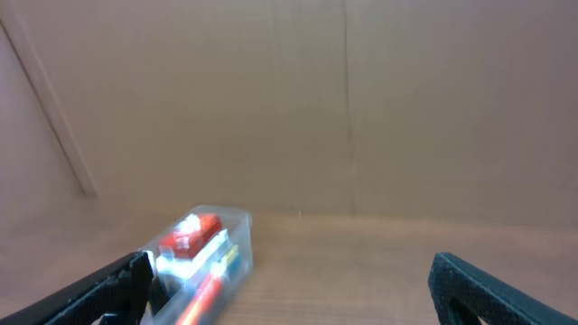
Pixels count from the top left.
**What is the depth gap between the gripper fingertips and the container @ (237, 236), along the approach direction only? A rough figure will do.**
34 centimeters.

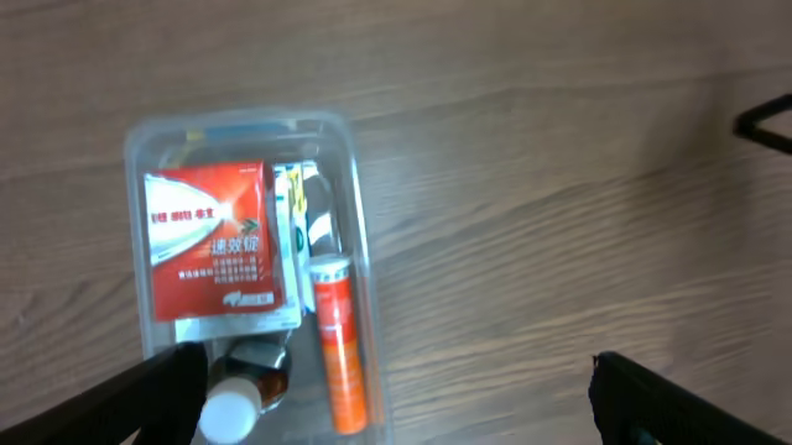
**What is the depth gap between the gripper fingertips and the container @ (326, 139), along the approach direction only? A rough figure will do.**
27 centimeters.

